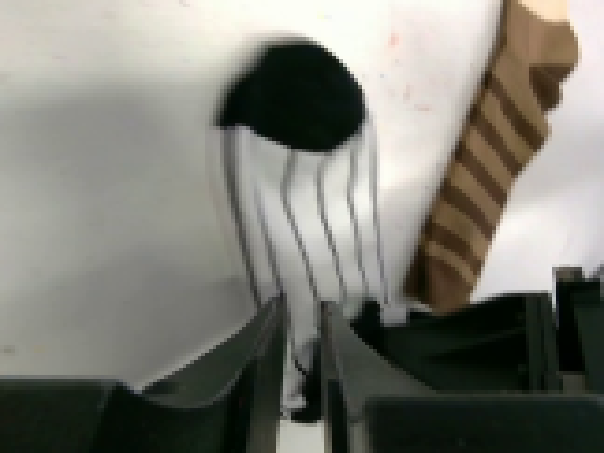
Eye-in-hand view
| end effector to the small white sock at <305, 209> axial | 5.9 centimetres |
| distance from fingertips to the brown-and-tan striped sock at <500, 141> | 20.6 centimetres |
